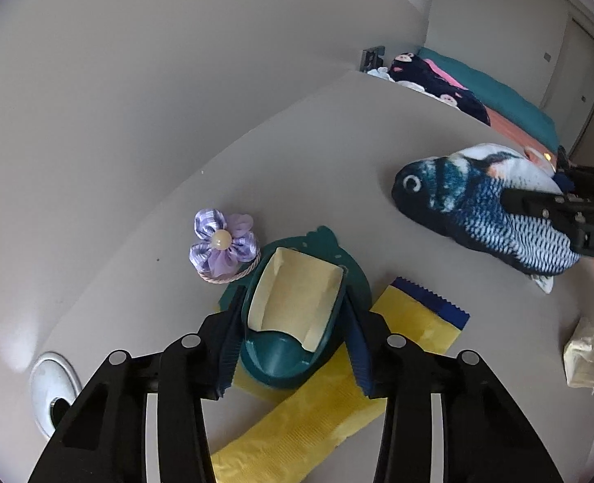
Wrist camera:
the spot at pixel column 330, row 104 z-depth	28.2 cm
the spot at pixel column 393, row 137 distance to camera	24.7 cm
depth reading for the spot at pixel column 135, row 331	11.7 cm
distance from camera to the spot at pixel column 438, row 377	6.2 cm
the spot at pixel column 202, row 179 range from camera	18.8 cm
